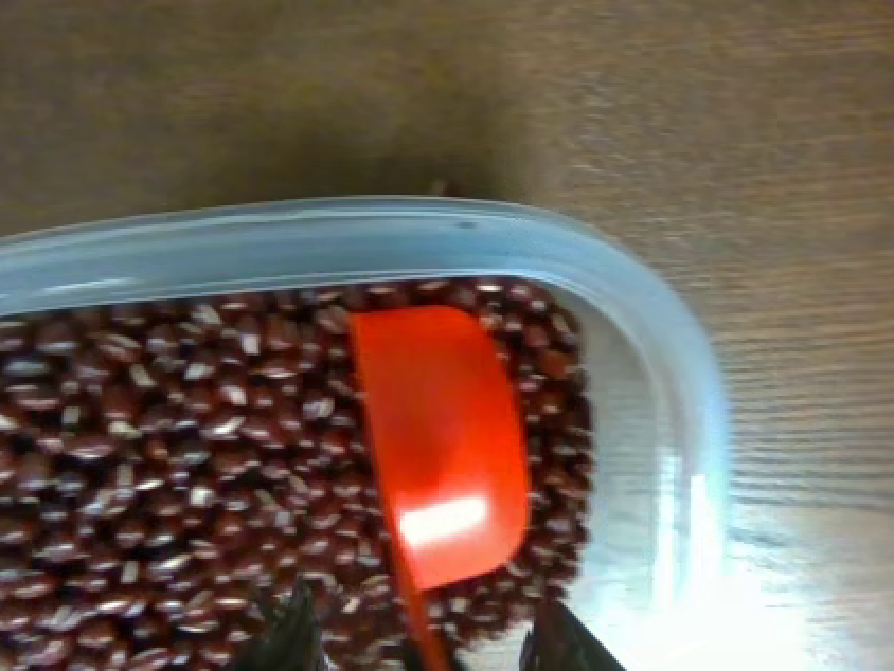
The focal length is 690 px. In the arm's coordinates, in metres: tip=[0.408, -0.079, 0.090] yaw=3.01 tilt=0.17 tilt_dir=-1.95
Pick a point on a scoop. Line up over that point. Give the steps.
Scoop: pixel (445, 432)
Spot straight below the gripper: (424, 501)
Error right in the picture ≈ 0.004 m
Error up in the picture ≈ 0.013 m
Picture right, in the arm's axes = (cos(yaw), sin(yaw)) = (cos(3.01), sin(3.01)) = (-0.991, 0.131)
Picture up, in the arm's axes = (-sin(yaw), cos(yaw)) = (-0.131, -0.991)
Move = error right × picture right + error up × picture up = 0.004 × (-0.991, 0.131) + 0.013 × (-0.131, -0.991) = (-0.006, -0.012) m
Target = tip + move = (0.408, -0.079) + (-0.006, -0.012) = (0.402, -0.091) m
Length of the move = √((-0.006)² + (-0.012)²) = 0.013 m
Lined up before the move (within 0.02 m)? 0.013 < 0.02, so yes
